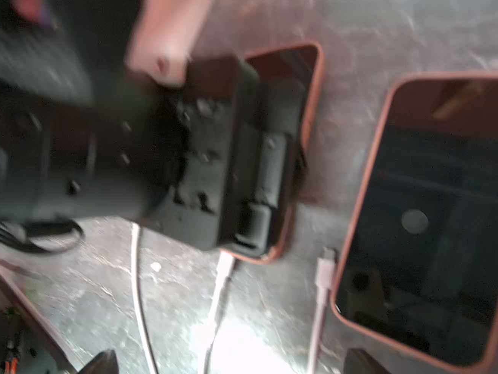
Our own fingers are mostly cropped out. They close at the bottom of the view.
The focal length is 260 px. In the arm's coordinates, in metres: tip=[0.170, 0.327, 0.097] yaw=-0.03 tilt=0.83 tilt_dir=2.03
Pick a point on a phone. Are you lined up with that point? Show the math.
Phone: at (427, 267)
Where the gripper would land, going straight down: (288, 333)
Gap right in the image ≈ 0.080 m
Gap up in the image ≈ 0.037 m
Image right, in the arm's axes = (cos(yaw), sin(yaw)) = (cos(-0.03), sin(-0.03)) = (1.000, -0.030)
Image up, in the arm's axes = (-sin(yaw), cos(yaw)) = (0.030, 1.000)
Move = gap right · image right + gap up · image up = 0.080 · (1.000, -0.030) + 0.037 · (0.030, 1.000) = (0.081, 0.035) m
New position = tip + move = (0.170, 0.327) + (0.081, 0.035) = (0.251, 0.362) m
Distance to move = √(0.081² + 0.035²) = 0.088 m
Lined up (within 0.02 m)? 0.088 ≥ 0.02, so no
